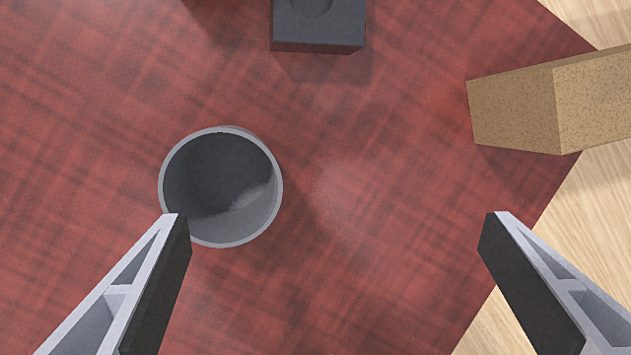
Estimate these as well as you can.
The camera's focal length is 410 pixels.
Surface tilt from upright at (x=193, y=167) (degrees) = 90
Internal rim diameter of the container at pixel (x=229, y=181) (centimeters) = 4.1
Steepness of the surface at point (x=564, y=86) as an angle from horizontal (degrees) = 0
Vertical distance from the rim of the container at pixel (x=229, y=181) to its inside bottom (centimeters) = 5.1
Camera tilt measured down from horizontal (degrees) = 77
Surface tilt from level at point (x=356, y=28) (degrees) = 0
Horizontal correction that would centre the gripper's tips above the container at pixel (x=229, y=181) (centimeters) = 3.4
